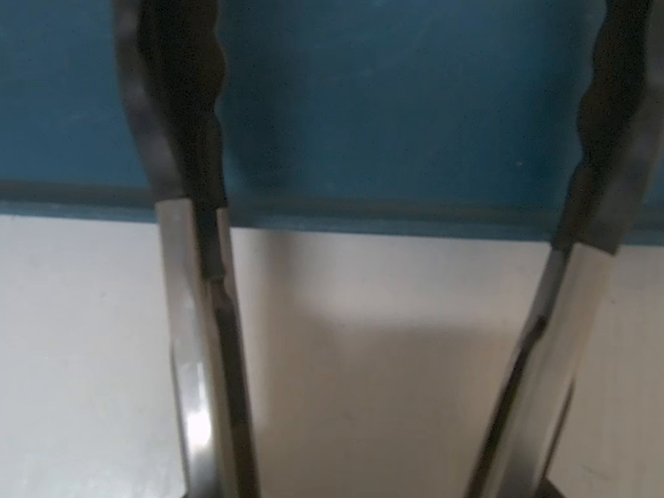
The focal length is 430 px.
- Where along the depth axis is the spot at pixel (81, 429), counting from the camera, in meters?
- 0.104 m
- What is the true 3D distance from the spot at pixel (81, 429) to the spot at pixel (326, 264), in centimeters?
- 6.8 cm
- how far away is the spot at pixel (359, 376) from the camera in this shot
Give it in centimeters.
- 10.2 cm
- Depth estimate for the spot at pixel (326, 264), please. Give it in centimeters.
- 10.6 cm
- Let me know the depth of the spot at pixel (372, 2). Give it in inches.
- 4.4 in
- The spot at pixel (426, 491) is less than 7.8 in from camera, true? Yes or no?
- Yes
